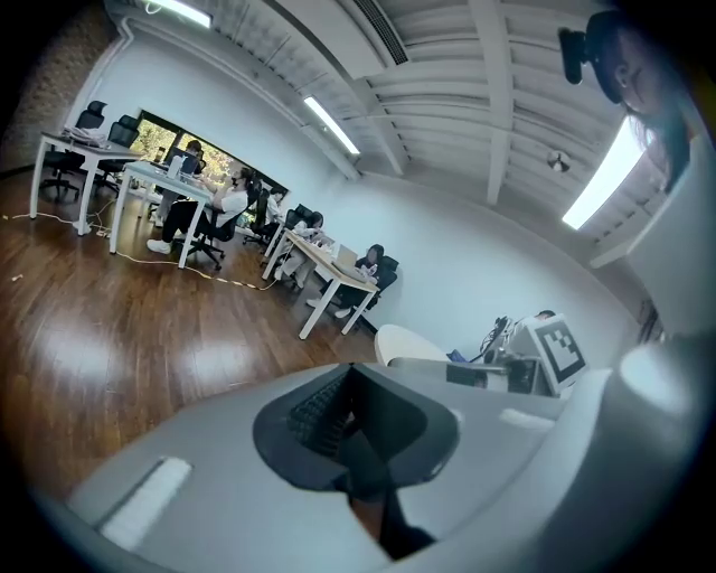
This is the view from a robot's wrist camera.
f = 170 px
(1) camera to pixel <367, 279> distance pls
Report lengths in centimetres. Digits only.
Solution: 169.0
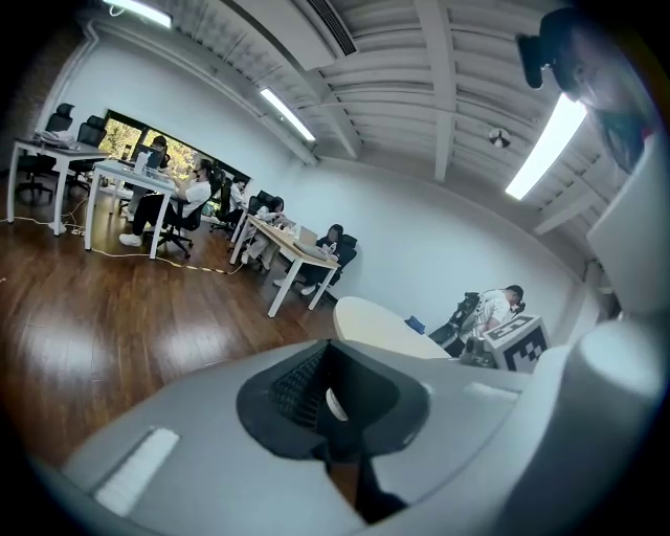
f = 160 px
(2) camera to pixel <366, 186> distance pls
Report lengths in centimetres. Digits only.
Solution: 257.5
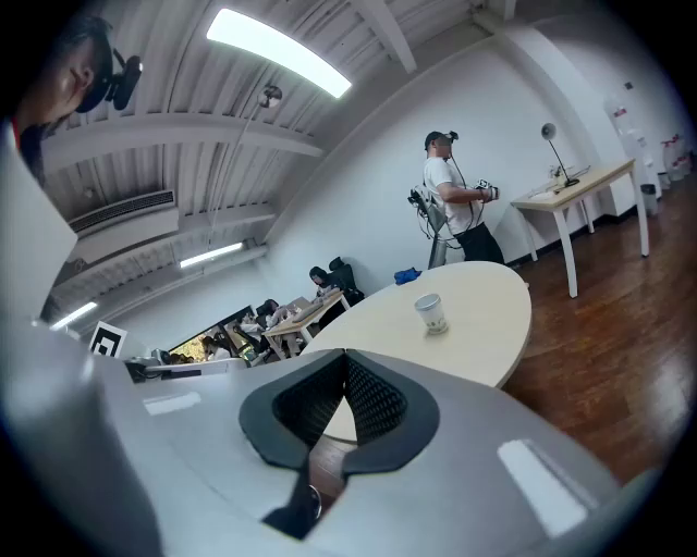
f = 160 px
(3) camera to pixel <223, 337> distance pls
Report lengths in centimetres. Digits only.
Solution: 181.0
